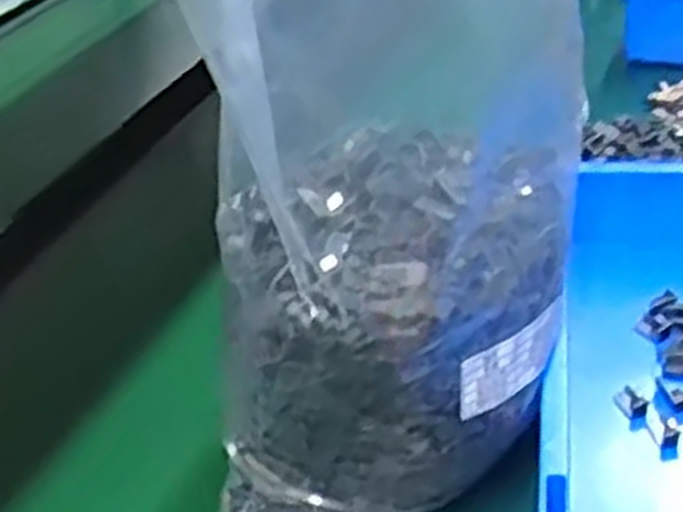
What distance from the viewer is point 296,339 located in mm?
424

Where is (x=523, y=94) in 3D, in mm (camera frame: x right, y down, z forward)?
(87, -77, 485)

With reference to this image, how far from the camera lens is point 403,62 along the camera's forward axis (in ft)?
1.683

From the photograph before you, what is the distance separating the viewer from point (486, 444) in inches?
18.21

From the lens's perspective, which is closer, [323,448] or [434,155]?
[323,448]

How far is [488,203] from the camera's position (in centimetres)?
47.4

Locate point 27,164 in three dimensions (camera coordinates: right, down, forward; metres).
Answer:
(-0.255, -0.075, 0.862)

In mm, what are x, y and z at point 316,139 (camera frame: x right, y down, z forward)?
(-12, -61, 543)

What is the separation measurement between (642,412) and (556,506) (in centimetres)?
12.9

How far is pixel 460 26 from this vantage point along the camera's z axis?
486 mm

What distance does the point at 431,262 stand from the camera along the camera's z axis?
0.443m

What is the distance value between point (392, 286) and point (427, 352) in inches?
1.21

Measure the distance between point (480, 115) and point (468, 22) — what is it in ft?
0.157

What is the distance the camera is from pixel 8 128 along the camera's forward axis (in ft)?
2.798

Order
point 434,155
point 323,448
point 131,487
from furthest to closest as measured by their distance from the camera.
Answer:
1. point 131,487
2. point 434,155
3. point 323,448

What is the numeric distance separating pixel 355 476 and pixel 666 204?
31.0 cm

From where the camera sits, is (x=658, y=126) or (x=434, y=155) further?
(x=658, y=126)

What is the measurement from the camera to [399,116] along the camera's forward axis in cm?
53.1

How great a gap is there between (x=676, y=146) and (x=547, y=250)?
37.2 cm

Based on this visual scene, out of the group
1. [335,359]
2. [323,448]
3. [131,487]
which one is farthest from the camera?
[131,487]

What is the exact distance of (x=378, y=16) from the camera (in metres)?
0.511

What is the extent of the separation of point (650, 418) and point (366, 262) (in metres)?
0.192

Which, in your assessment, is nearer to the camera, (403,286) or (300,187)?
(403,286)
